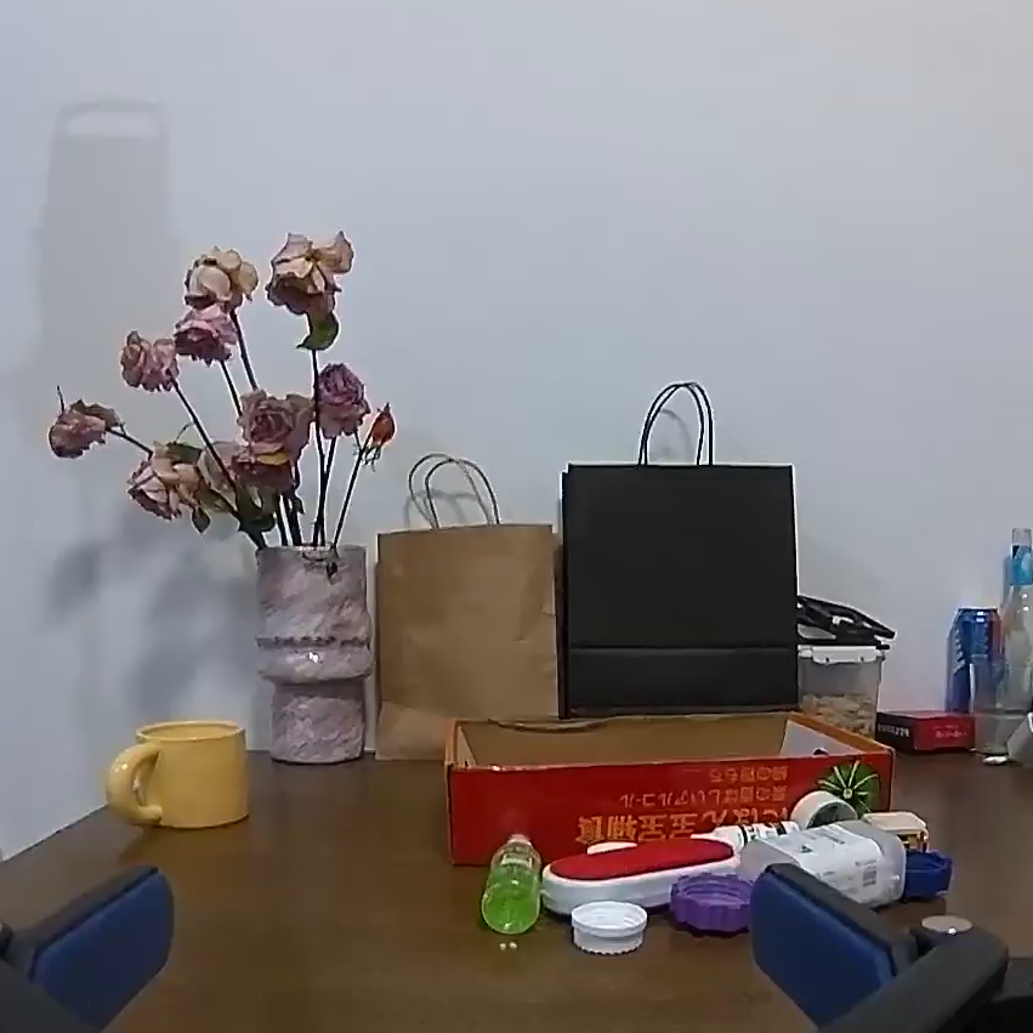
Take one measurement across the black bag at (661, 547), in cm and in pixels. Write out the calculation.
Real size ~ 25.7 cm
Endpoints: (562, 551), (794, 544)
Apparent size = sqrt((794 - 562)**2 + (551 - 544)**2) = 232 px
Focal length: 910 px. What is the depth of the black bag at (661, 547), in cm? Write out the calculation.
Distance from the camera = focal length * real size / apparent size = 910 * 25.7 / 232 = 100.8 cm
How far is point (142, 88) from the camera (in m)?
1.074
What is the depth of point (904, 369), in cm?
102.5
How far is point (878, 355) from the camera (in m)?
1.027
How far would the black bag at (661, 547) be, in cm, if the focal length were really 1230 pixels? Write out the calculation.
Distance from the camera = focal length * real size / apparent size = 1230 * 25.7 / 232 = 136.3 cm
